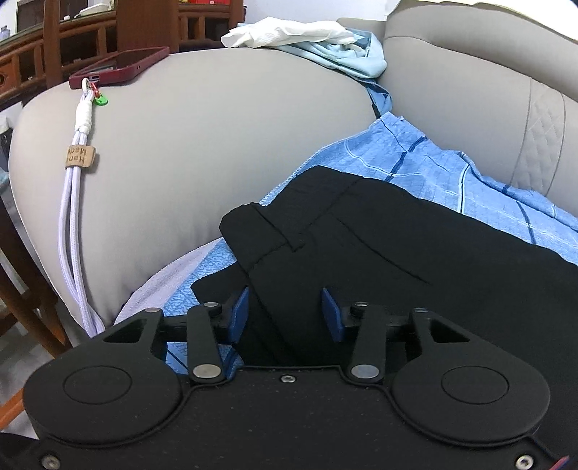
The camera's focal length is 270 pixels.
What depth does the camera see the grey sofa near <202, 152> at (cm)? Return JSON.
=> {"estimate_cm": 21.8}
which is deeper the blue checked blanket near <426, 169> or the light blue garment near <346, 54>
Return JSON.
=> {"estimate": "light blue garment"}
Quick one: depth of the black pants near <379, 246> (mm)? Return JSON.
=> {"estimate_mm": 172}
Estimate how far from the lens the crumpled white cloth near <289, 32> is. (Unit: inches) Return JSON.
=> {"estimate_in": 14.5}
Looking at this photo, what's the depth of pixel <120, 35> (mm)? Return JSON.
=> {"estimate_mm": 358}
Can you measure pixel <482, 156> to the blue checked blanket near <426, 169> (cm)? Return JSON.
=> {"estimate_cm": 15.9}
